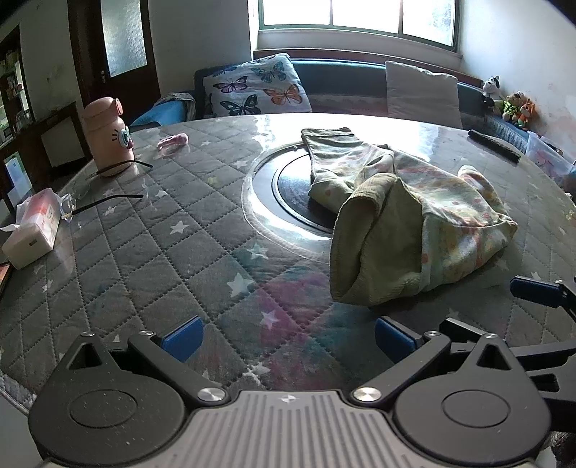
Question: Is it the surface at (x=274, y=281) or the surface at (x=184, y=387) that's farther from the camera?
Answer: The surface at (x=274, y=281)

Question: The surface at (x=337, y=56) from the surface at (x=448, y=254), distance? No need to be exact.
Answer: 85 inches

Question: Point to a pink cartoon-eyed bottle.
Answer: (x=108, y=137)

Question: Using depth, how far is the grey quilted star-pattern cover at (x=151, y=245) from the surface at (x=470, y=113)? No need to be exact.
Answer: 91 inches

